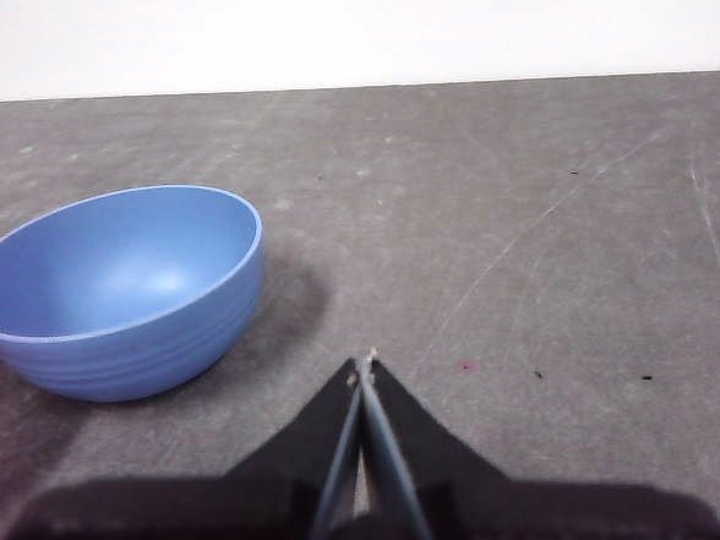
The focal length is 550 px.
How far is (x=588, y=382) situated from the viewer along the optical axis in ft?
0.919

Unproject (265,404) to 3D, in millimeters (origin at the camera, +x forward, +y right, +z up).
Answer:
(287, -49, -70)

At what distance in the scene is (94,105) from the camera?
30.45 inches

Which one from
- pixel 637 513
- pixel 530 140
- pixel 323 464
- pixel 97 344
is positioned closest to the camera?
pixel 637 513

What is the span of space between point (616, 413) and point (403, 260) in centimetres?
17.2

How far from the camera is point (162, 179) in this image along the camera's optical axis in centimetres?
54.2

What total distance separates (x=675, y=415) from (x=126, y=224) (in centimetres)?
32.2

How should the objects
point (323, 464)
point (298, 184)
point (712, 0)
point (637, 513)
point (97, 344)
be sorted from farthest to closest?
1. point (712, 0)
2. point (298, 184)
3. point (97, 344)
4. point (323, 464)
5. point (637, 513)

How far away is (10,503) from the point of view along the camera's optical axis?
250 millimetres

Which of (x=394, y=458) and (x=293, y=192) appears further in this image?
(x=293, y=192)

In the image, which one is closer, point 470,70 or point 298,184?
point 298,184

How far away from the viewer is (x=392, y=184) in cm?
49.0

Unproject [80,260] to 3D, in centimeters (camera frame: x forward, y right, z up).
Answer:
(33.8, -17.0, 0.6)

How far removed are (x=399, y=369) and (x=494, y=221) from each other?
6.81 inches

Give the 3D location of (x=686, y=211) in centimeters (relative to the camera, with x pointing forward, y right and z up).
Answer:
(40.8, 24.1, 4.3)

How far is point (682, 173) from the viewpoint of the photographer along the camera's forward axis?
1.508ft

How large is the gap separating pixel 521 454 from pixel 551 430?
21 mm

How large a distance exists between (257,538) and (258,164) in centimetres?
52.5

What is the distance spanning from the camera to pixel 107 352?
234 millimetres

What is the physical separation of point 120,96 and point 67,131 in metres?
0.141

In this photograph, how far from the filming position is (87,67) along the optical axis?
79.7 cm

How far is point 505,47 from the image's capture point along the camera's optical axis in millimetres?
709

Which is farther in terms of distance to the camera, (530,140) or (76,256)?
(530,140)
